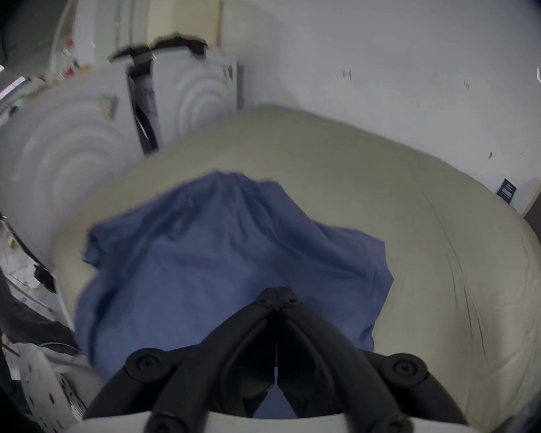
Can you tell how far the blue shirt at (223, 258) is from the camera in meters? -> 0.255 m
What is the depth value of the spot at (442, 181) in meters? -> 0.481 m
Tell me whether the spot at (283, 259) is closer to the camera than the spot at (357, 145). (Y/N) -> Y
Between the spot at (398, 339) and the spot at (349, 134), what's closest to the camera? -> The spot at (398, 339)
